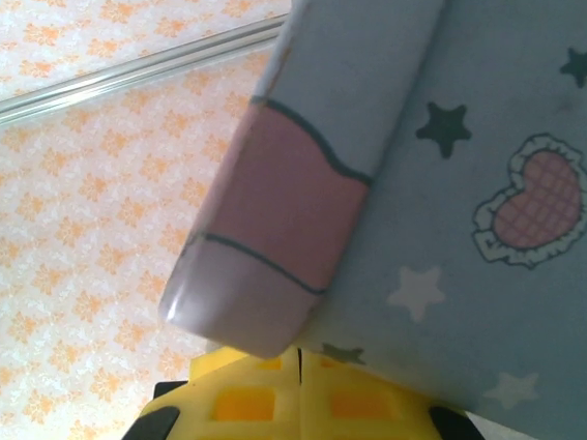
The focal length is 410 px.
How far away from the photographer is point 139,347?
73.2 centimetres

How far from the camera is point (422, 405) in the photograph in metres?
0.065

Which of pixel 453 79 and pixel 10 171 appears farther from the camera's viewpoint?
pixel 10 171

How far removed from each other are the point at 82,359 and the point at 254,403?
31.02 inches

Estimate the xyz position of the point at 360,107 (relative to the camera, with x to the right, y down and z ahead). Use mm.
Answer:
(10, -17, 60)

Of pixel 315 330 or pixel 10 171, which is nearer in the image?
pixel 315 330

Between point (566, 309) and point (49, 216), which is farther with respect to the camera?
point (49, 216)

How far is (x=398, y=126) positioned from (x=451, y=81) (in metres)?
0.011

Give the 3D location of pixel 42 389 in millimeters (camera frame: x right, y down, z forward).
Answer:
(-445, 301, 732)

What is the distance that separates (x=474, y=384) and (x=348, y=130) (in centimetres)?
4.7

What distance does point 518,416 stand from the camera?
6.9 cm

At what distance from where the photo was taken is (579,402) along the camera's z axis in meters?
0.066

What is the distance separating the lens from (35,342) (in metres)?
0.742

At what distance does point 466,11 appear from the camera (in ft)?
0.200

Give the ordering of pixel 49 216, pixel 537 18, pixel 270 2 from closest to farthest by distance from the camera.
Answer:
pixel 537 18 < pixel 270 2 < pixel 49 216

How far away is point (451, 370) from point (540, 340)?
0.050ft

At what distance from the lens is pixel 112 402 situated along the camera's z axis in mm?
724

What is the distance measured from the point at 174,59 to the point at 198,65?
4.5 centimetres

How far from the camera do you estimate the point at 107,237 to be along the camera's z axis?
0.759 m

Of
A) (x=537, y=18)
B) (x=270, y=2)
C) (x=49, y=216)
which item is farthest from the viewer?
(x=49, y=216)

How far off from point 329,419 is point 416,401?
0.60 inches

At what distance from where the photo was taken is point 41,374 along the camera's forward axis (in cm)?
73.5

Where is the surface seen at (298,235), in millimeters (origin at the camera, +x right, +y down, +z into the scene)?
(1, 2, 61)
